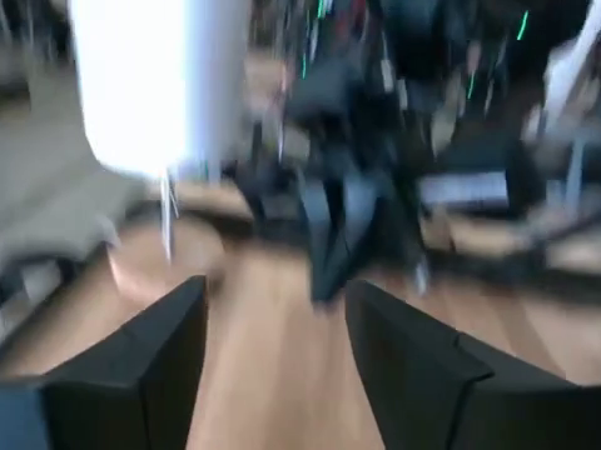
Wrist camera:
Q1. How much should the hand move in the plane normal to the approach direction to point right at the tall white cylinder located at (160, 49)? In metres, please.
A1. 0.083 metres to the left; 0.081 metres up

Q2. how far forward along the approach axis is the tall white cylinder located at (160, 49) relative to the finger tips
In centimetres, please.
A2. roughly 26.3 centimetres

